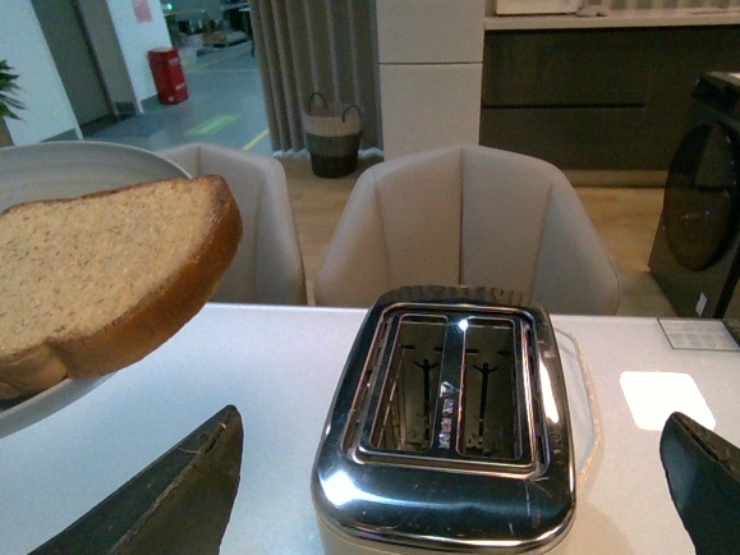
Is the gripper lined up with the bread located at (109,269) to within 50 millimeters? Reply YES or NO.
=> NO
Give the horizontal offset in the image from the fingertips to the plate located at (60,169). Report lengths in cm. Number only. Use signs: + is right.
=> -22
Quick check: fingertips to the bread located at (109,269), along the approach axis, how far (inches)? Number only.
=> 4
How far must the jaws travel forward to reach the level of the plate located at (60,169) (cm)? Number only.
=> 22
